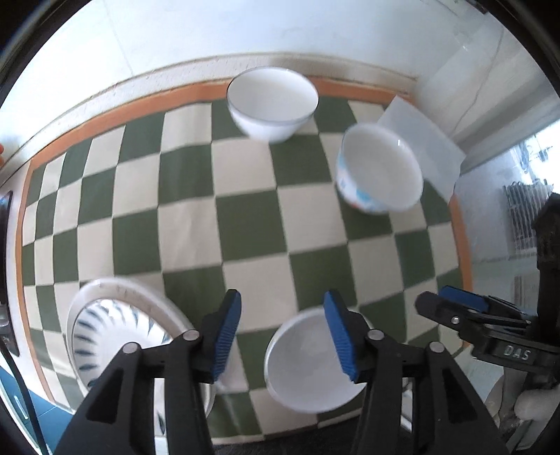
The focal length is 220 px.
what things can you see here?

white dishes, a striped dish, a checked mat, black grippers

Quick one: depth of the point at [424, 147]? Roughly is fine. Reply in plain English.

12 inches from the camera.

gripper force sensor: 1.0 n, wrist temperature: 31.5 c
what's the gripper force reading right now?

the gripper force sensor reads 1.0 n.

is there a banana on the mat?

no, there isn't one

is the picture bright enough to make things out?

yes, it's well lit

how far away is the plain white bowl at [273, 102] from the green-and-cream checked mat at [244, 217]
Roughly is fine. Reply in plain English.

That's roughly 7 inches.

